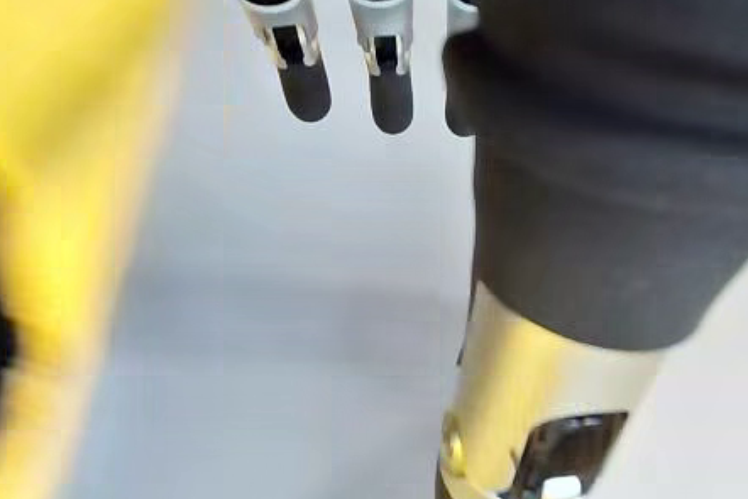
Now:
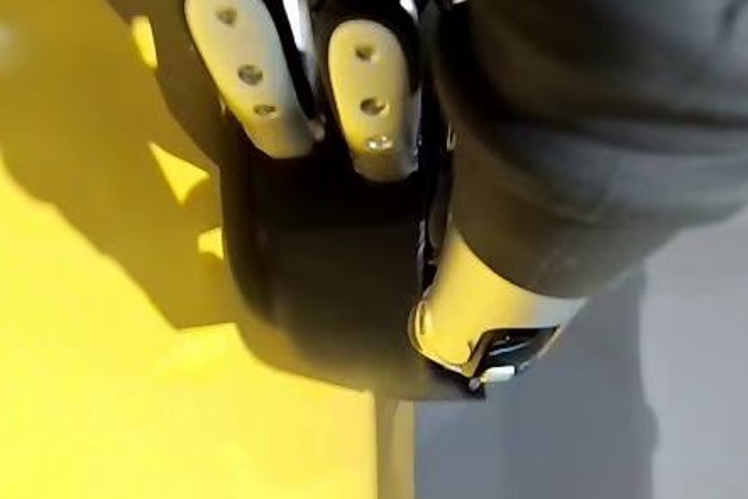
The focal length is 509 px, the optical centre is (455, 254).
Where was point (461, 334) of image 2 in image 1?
moved
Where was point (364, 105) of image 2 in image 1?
moved
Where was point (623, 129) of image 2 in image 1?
on the gripper
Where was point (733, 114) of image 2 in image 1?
on the gripper
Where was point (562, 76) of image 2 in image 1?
on the gripper
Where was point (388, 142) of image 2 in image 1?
moved
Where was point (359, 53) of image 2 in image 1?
moved
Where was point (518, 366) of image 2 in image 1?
on the gripper
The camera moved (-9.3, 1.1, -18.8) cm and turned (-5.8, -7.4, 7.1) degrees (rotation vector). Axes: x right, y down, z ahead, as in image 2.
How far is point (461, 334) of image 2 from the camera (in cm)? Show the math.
In image 1: it moved, so can't triangulate
Depth by eye ≈ 12.6 cm
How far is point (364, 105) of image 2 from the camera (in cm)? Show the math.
In image 1: it moved, so can't triangulate
Depth by eye ≈ 9.1 cm
